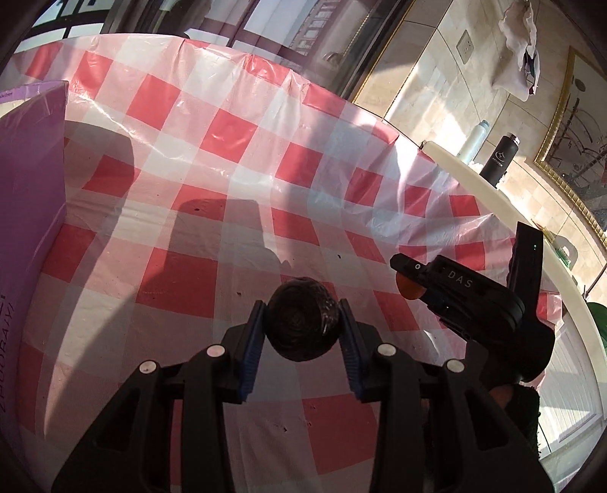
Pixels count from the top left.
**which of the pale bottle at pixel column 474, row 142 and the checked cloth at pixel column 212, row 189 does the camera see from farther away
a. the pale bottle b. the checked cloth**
a. the pale bottle

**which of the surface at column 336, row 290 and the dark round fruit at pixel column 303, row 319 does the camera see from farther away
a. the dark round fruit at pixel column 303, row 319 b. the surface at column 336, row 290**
b. the surface at column 336, row 290

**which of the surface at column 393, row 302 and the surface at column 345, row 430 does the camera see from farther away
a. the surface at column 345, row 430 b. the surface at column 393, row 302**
b. the surface at column 393, row 302

